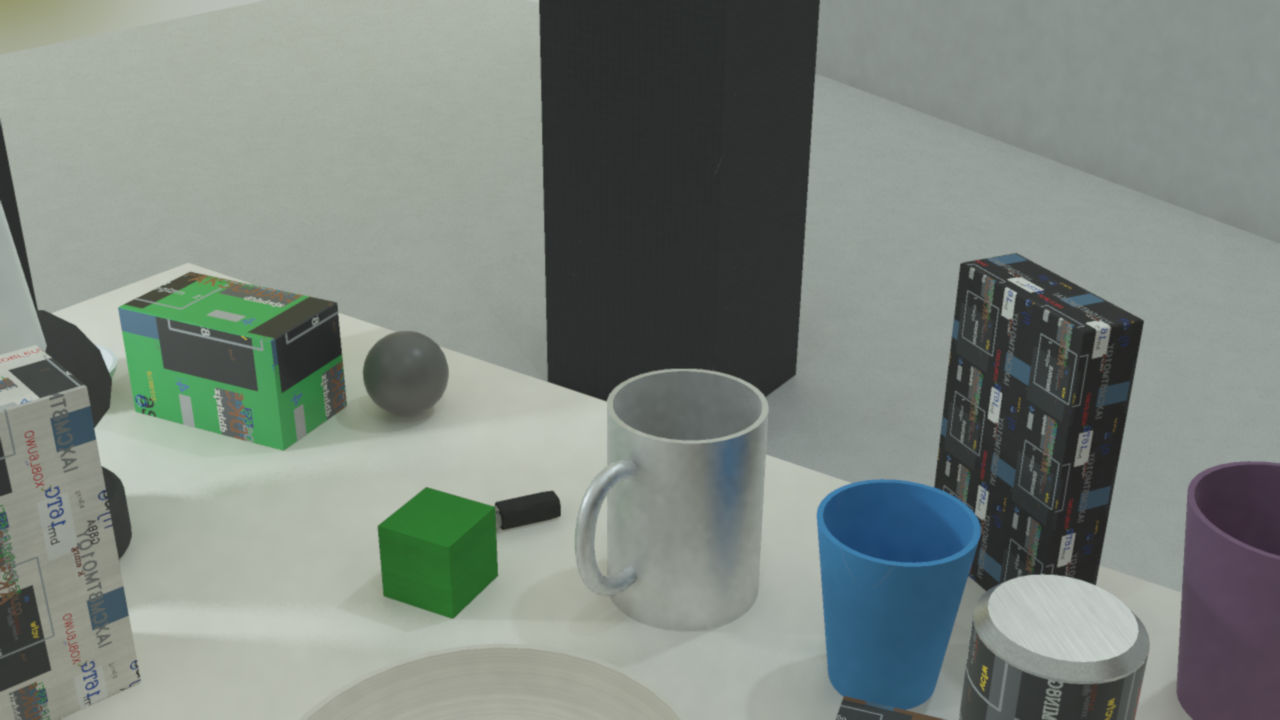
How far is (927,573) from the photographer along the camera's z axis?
0.61 m

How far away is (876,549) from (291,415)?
396 mm

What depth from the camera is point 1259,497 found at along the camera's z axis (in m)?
0.66

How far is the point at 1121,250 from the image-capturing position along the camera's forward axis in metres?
3.41

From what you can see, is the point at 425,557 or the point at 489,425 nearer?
the point at 425,557

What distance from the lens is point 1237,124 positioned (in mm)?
3496

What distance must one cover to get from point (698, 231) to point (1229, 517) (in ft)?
5.73

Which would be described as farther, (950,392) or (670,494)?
(950,392)

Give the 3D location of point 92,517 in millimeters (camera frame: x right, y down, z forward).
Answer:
(-249, 72, 627)

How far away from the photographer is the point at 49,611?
628 mm

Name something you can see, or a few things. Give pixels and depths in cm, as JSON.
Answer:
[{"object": "cube", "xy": [438, 551], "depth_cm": 70.9}, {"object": "box", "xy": [1035, 417], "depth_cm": 68.4}]

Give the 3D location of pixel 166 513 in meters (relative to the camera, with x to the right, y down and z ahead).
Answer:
(-0.279, 0.090, 0.814)

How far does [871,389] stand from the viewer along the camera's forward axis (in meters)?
2.71

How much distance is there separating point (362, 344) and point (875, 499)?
481 millimetres

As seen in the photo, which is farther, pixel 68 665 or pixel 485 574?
pixel 485 574

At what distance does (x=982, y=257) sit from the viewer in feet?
11.02

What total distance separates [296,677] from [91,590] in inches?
4.18

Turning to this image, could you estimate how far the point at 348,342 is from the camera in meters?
1.03
